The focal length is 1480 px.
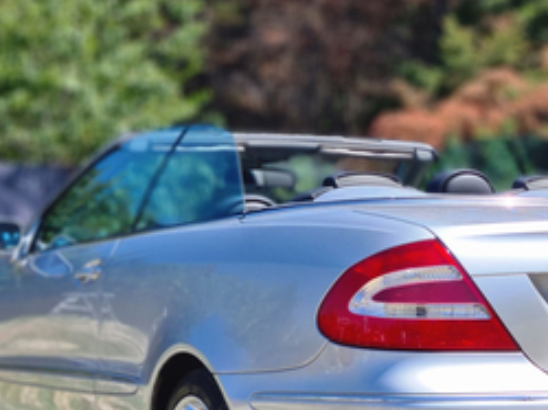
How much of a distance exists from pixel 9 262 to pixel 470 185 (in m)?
2.39

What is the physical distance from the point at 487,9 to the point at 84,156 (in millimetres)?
8872

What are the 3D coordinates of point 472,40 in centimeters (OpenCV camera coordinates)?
(354, -294, 2646)

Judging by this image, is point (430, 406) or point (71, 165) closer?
point (430, 406)

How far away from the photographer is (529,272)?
4.04 metres

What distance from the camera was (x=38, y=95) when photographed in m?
22.5

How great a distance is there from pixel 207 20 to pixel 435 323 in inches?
1116

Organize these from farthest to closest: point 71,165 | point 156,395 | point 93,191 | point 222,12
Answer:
point 222,12, point 71,165, point 93,191, point 156,395

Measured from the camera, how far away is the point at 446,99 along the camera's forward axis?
25685mm

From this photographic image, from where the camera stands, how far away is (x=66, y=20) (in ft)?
76.6

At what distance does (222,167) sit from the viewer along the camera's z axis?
17.7 feet

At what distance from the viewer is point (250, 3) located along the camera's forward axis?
31316 millimetres

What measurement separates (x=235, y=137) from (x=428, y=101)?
67.3 feet

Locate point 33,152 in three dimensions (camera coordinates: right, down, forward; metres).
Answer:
(-3.49, -0.76, 22.25)

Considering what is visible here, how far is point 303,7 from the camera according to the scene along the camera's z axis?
28.7m

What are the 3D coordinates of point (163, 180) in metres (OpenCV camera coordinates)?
(-0.42, -0.09, 5.76)

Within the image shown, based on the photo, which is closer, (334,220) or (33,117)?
(334,220)

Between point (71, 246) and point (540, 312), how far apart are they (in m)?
2.63

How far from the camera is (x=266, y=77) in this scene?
29.7 meters

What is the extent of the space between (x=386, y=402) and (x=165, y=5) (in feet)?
88.4

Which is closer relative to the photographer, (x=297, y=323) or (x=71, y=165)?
(x=297, y=323)

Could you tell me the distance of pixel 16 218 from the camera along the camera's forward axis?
63.6 ft

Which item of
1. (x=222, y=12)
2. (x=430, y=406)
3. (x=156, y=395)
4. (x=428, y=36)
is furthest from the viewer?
(x=222, y=12)
